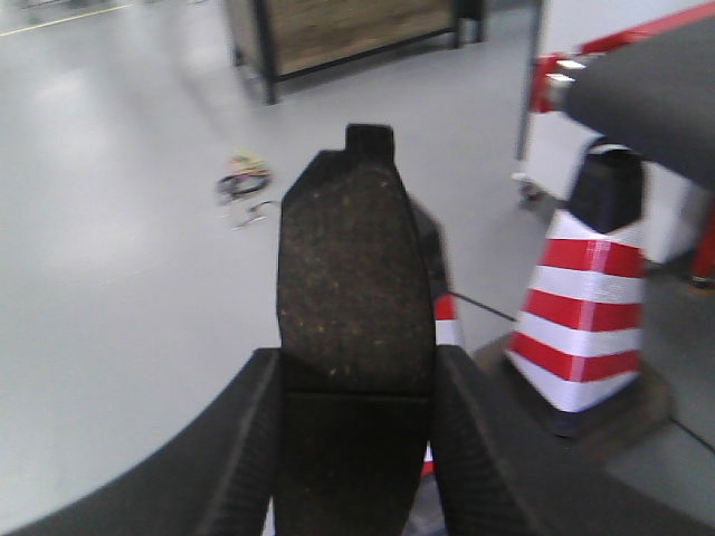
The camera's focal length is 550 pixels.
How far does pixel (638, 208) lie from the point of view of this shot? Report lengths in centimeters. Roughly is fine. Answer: 93 centimeters
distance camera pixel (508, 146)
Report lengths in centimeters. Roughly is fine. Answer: 219 centimeters
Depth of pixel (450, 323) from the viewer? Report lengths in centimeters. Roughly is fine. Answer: 90 centimeters
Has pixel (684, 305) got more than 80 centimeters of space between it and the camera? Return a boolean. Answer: true
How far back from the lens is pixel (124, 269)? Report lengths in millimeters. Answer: 1841 millimeters
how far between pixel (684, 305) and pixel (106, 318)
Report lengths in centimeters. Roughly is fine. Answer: 164 centimeters
